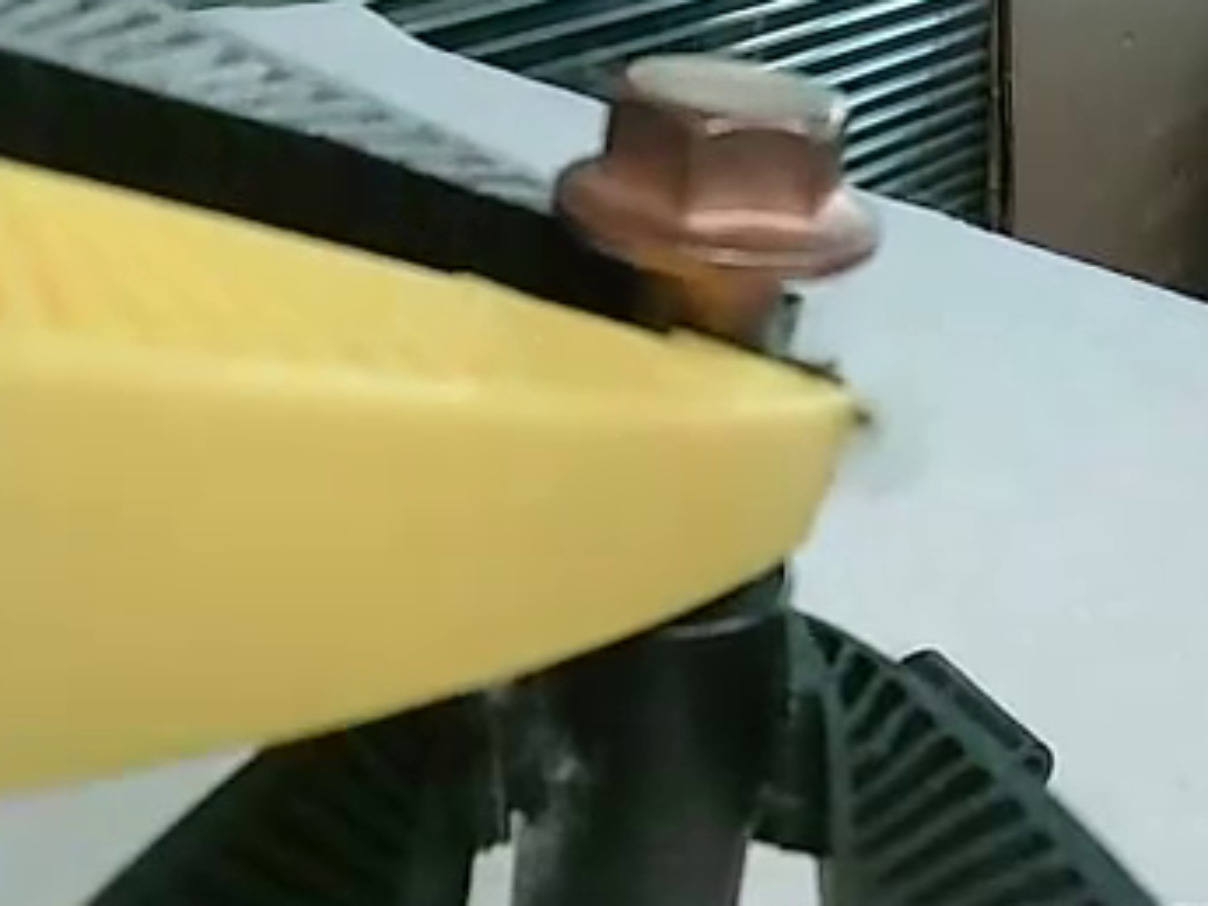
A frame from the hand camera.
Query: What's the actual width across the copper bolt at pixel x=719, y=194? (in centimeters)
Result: 1.7cm
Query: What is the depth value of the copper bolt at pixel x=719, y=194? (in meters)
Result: 0.091m
